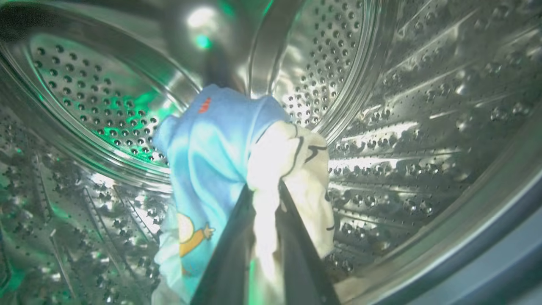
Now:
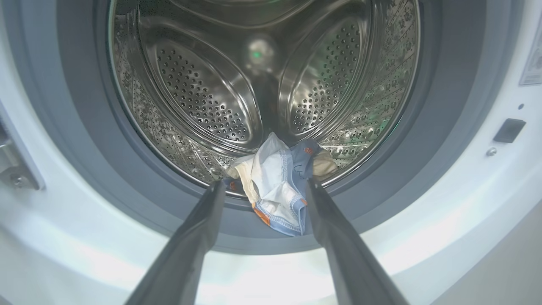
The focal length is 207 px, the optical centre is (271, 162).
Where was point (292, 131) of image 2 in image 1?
hidden
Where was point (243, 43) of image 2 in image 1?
[174, 16]
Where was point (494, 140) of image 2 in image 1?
out of view
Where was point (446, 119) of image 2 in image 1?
out of view
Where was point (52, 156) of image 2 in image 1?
out of view
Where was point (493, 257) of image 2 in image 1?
out of view
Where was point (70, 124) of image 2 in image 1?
out of view
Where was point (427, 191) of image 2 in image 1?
out of view
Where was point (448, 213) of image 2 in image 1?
out of view
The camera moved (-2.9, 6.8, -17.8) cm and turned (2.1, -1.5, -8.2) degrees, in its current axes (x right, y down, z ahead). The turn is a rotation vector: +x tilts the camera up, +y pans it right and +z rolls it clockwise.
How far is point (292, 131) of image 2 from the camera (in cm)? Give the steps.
Same point in image 1: hidden, so can't triangulate
Estimated depth ≈ 53.2 cm
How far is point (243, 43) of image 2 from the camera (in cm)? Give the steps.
Same point in image 1: (174, 16)
Lens distortion: too large to triangulate
Estimated depth ≈ 42.4 cm
